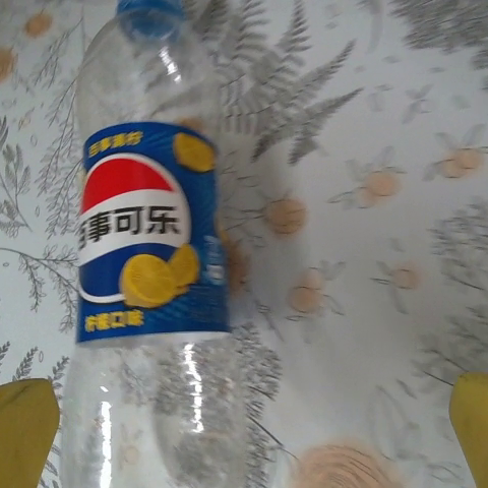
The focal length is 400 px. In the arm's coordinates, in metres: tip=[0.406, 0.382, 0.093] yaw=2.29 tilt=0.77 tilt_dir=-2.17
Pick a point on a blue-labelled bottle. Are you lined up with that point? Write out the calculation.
Blue-labelled bottle: pixel (140, 70)
Spot straight below the gripper: (296, 382)
Gap right in the image ≈ -0.049 m
Gap up in the image ≈ 0.121 m
Image right, in the arm's axes = (cos(yaw), sin(yaw)) = (cos(2.29), sin(2.29)) = (-0.659, 0.752)
Image up, in the arm's axes = (-sin(yaw), cos(yaw)) = (-0.752, -0.659)
Move = gap right × image right + gap up × image up = -0.049 × (-0.659, 0.752) + 0.121 × (-0.752, -0.659) = (-0.059, -0.117) m
Goal = tip + move = (0.406, 0.382) + (-0.059, -0.117) = (0.347, 0.265) m
Length of the move = √((-0.059)² + (-0.117)²) = 0.131 m
Lined up (within 0.02 m)? 0.131 ≥ 0.02, so no
